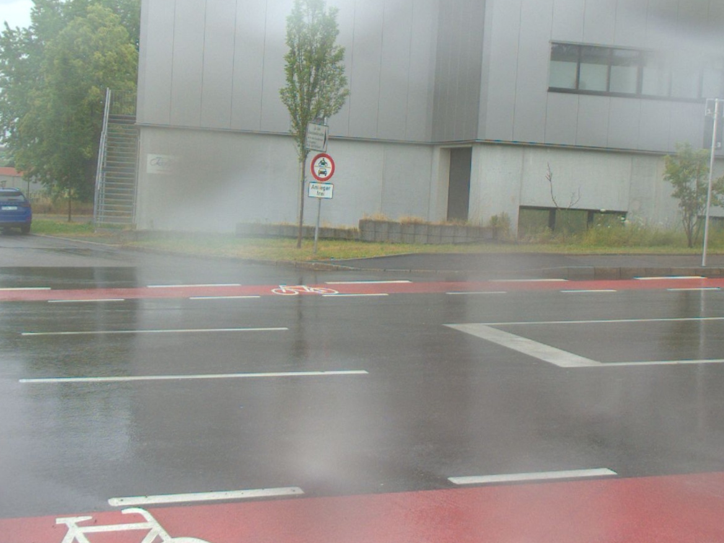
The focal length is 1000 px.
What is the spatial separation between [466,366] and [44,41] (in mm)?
64727

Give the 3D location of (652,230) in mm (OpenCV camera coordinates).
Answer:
(7597, -1033, 26536)

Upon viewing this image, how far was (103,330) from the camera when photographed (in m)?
11.0

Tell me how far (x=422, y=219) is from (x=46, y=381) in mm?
21736

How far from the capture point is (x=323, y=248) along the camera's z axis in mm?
24703

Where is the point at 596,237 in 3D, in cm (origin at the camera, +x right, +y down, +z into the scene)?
(616, -88, 2655)

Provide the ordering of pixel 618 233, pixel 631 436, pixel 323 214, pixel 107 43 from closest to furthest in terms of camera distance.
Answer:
pixel 631 436, pixel 618 233, pixel 323 214, pixel 107 43

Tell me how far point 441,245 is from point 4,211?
15063mm

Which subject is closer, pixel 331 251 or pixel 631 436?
pixel 631 436

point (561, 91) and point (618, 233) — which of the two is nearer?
point (618, 233)

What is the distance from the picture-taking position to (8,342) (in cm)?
1011

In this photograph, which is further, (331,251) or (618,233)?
(618,233)

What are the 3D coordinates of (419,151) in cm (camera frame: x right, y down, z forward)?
(198, -396, 3462)

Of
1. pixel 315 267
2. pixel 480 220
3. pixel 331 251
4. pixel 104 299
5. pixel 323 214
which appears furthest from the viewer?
pixel 323 214

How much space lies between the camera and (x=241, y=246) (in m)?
25.2

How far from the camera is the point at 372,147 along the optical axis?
1350 inches

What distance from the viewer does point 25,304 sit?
13.7m

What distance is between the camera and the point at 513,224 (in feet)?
99.2

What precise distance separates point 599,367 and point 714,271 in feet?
37.2

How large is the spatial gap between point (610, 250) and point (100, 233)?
17.9m

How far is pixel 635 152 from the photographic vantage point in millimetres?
30855

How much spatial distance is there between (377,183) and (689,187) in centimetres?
1194

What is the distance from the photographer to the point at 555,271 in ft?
64.4
